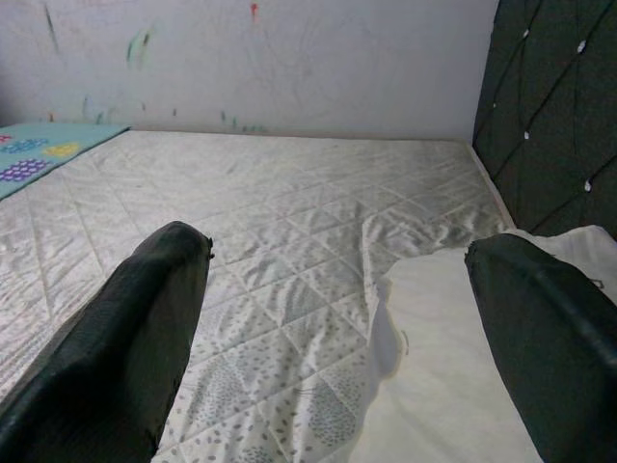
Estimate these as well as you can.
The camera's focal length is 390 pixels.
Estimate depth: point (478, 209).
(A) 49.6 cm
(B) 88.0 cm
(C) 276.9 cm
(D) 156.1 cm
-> B
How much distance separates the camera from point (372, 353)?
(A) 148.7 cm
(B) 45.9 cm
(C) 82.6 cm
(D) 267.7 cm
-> B
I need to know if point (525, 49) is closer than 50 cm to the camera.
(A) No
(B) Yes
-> A
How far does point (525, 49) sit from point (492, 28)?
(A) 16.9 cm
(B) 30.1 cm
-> B
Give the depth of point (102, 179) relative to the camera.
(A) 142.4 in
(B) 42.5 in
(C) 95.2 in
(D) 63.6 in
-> B
